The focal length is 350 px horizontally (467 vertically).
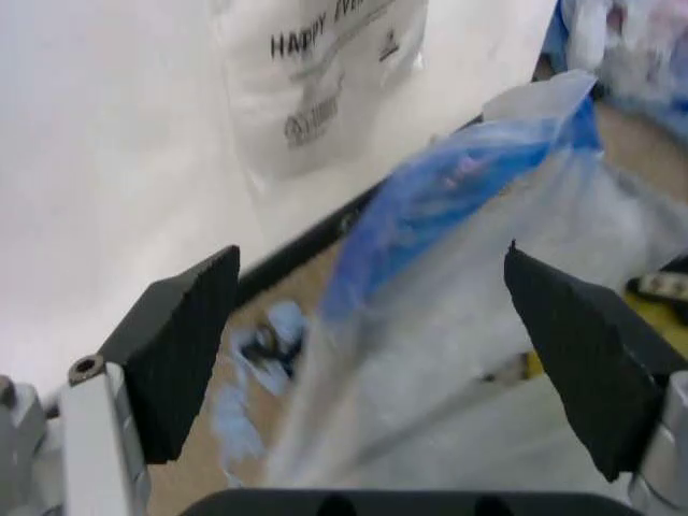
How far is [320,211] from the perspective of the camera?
0.575 metres

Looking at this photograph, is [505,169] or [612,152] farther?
[612,152]

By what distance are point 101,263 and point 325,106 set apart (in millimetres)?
284

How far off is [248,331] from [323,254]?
15.9cm

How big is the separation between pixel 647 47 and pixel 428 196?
0.881 meters

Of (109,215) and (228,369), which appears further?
(228,369)

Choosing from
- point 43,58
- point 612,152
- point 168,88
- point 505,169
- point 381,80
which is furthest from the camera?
point 612,152

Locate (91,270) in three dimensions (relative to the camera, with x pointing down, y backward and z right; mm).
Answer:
(11, -387, -279)

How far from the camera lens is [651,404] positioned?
7.2cm

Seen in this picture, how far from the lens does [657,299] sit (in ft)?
0.673

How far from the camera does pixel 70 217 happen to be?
1.136ft

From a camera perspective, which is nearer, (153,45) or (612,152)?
(153,45)

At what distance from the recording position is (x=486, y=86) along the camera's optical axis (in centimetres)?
68.6

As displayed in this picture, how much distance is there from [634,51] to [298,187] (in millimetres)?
760

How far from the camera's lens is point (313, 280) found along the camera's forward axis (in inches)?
23.00

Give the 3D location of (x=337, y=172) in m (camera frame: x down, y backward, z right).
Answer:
(-0.100, -0.549, -0.006)

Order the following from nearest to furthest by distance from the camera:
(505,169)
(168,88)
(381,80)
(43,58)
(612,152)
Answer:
(505,169), (43,58), (168,88), (381,80), (612,152)

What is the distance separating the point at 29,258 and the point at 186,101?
193 millimetres

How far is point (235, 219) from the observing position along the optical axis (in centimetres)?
47.4

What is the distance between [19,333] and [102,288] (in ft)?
0.273

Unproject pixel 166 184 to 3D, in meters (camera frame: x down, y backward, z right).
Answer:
(-0.061, -0.388, -0.195)

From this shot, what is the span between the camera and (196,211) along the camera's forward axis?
1.408ft

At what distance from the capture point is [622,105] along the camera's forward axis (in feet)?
2.560
